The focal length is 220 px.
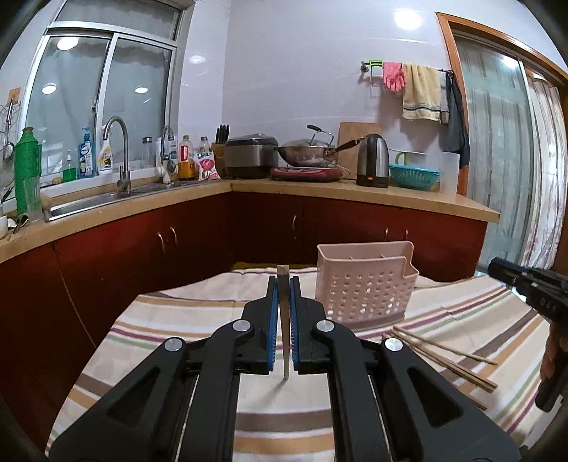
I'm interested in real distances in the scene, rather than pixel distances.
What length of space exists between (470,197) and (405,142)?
0.65m

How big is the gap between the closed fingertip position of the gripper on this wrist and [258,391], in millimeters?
212

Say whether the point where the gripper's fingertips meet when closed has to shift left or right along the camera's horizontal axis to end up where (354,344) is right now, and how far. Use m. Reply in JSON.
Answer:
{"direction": "right", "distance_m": 0.025}

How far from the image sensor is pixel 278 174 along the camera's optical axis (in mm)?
987

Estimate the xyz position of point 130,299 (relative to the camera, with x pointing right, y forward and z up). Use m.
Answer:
(-0.501, 0.555, -0.226)

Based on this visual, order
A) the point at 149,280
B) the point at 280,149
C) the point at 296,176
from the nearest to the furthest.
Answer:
the point at 149,280
the point at 296,176
the point at 280,149

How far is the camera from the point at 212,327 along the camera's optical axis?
35.5cm

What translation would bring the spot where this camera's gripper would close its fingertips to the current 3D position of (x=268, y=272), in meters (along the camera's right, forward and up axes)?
(-0.045, 0.463, -0.081)

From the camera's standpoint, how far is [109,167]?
0.88 m

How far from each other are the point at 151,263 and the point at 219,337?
0.71 metres

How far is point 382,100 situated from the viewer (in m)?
1.05

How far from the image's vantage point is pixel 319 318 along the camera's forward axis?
0.09 meters

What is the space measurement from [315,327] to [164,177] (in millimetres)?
1290

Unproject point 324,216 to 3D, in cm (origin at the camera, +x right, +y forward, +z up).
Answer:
(14.9, 82.1, 4.8)

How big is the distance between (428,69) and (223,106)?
1519mm

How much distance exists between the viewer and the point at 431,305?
1.261ft

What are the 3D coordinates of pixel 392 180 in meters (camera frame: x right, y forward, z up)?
(0.578, 1.053, 0.263)

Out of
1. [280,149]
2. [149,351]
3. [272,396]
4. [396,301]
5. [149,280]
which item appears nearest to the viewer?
[272,396]

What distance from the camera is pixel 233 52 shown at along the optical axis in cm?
136.0

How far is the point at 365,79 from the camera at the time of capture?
104.6cm

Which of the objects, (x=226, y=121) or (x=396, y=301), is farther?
(x=226, y=121)

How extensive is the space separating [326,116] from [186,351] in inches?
55.88

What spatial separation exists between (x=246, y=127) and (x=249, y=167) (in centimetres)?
62.5

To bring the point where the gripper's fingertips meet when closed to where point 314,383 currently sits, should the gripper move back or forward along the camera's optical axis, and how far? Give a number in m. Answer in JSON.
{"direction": "forward", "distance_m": 0.117}

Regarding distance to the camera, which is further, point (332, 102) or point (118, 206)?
point (332, 102)

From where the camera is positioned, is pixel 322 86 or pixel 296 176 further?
pixel 322 86

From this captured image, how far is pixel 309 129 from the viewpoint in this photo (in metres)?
1.30
